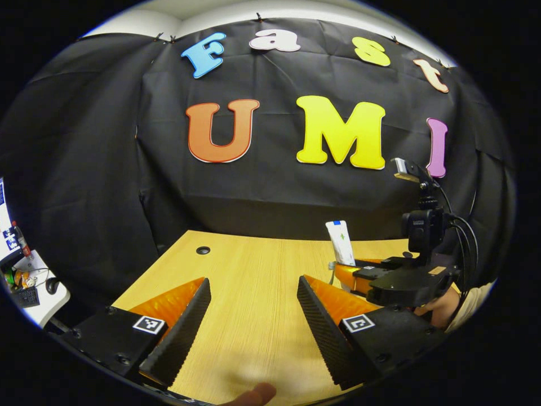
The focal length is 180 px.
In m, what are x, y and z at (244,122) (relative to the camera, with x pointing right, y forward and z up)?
(-0.088, 0.580, 0.329)

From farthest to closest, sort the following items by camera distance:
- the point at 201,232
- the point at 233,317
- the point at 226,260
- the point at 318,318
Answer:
1. the point at 201,232
2. the point at 226,260
3. the point at 233,317
4. the point at 318,318

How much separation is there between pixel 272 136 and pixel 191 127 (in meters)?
0.317

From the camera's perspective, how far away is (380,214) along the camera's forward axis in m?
0.613

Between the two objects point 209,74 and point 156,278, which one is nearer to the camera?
point 156,278

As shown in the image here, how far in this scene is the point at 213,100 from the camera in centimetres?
56.7

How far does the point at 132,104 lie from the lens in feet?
1.493

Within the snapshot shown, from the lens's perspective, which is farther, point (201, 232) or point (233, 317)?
point (201, 232)

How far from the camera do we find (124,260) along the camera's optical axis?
0.531m

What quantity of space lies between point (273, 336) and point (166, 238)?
26.34 inches

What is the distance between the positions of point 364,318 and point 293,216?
574mm

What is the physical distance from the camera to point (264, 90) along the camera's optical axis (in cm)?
54.8

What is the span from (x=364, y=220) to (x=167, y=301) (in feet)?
2.252

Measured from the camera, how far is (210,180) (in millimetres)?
631

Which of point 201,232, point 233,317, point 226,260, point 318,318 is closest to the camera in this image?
point 318,318

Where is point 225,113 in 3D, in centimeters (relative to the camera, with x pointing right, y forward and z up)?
(-16.1, 57.8, 38.1)

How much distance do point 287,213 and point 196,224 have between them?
1.228ft

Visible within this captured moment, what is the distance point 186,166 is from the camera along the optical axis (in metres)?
0.625

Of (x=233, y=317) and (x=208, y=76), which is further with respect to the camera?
(x=208, y=76)

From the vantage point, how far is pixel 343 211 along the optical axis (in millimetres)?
620

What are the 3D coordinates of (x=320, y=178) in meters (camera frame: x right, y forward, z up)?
(0.176, 0.605, 0.097)

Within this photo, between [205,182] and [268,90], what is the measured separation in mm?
461

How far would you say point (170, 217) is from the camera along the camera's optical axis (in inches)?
26.85
